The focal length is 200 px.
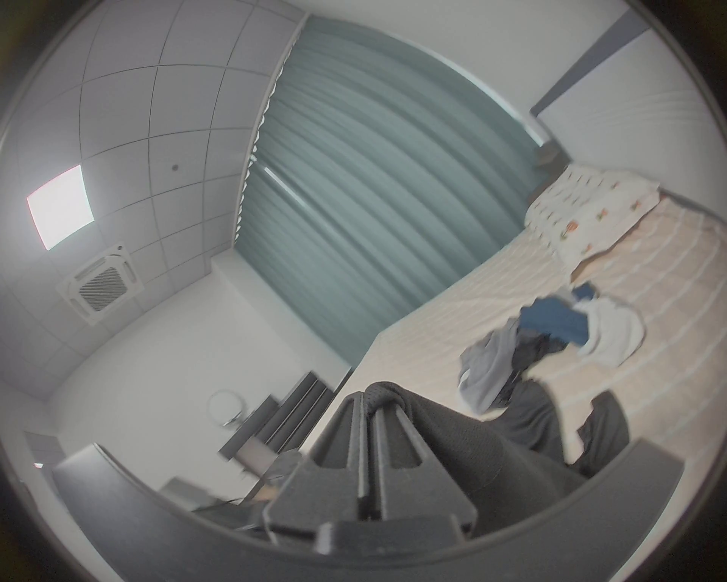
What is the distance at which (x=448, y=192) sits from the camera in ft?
4.233

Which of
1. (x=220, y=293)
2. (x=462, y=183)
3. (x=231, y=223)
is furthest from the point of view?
(x=220, y=293)

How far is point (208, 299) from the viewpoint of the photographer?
8.926 feet

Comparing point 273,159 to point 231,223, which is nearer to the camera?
point 273,159

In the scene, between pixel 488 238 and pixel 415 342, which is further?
pixel 488 238

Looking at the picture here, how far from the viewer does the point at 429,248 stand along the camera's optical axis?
1.573m

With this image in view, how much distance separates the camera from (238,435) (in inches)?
68.78

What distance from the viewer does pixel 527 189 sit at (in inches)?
39.82

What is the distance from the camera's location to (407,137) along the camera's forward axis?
3.948 ft

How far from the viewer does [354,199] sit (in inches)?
65.23

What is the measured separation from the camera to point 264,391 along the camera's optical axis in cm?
253.8

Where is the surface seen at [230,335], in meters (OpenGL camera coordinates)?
(-2.058, -0.694, -2.664)

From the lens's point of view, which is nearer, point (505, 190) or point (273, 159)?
point (505, 190)

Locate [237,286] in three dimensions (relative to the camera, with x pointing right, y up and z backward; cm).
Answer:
(-194.5, 7.7, -273.0)

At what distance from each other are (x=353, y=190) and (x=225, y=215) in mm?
2007

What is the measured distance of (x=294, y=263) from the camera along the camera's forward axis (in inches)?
97.16

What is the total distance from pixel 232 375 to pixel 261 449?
111.8 centimetres

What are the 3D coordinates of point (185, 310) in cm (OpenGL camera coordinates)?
(-279.1, -29.7, -243.7)

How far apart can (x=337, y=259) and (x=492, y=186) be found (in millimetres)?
1580

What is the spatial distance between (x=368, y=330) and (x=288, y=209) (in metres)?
1.728

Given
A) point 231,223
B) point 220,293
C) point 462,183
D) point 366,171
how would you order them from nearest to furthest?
point 462,183 → point 366,171 → point 231,223 → point 220,293

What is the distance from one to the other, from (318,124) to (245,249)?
226.8 cm

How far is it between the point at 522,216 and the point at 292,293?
282.6cm
